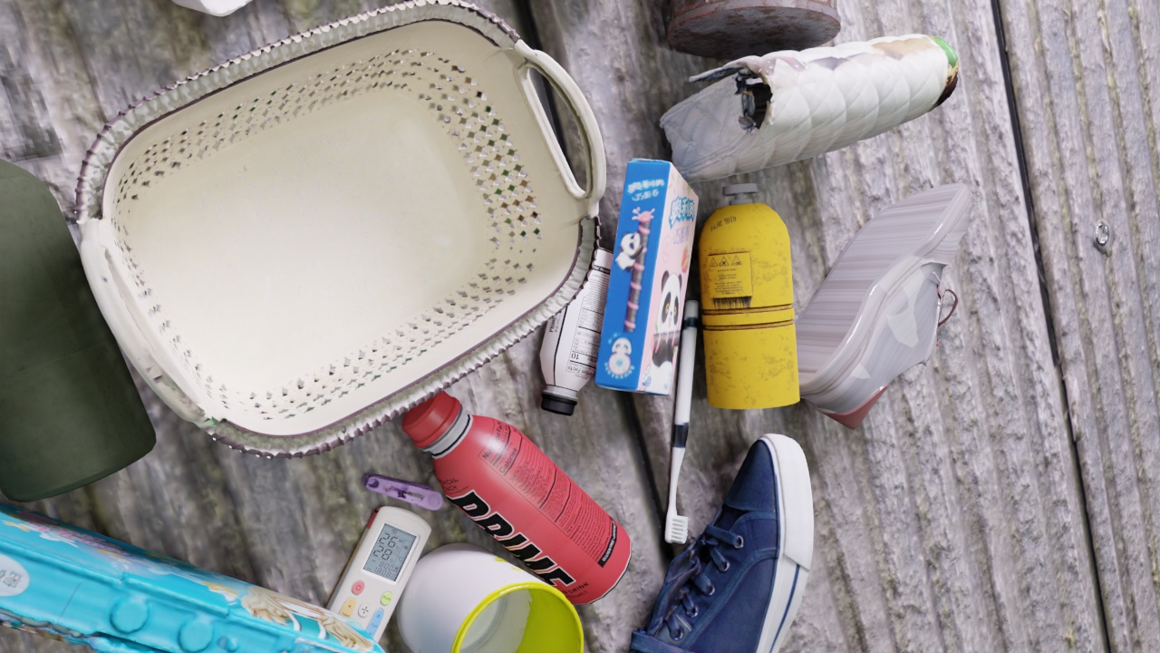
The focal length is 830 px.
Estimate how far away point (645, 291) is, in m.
0.567
